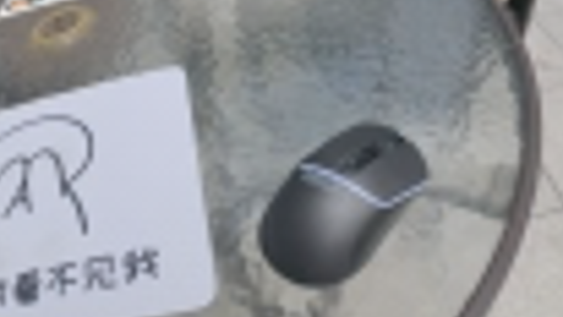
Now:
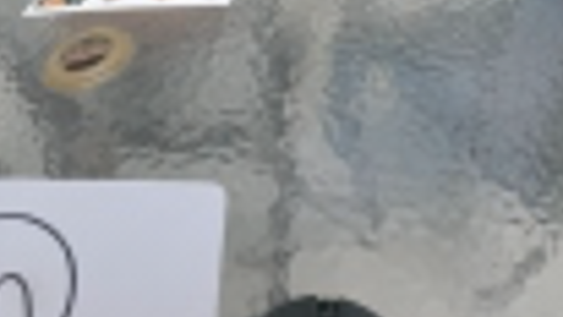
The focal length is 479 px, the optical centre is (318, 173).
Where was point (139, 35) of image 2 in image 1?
[96, 8]
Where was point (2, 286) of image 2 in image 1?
[35, 160]
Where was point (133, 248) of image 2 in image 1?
[129, 111]
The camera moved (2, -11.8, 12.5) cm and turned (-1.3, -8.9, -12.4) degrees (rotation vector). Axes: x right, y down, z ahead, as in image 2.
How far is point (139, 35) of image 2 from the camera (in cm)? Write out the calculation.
Match in image 1: (96, 8)
Lens distortion: too large to triangulate
Estimated depth: about 34.8 cm
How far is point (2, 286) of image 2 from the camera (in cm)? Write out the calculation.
Match in image 1: (35, 160)
Lens distortion: too large to triangulate
Estimated depth: about 21.3 cm
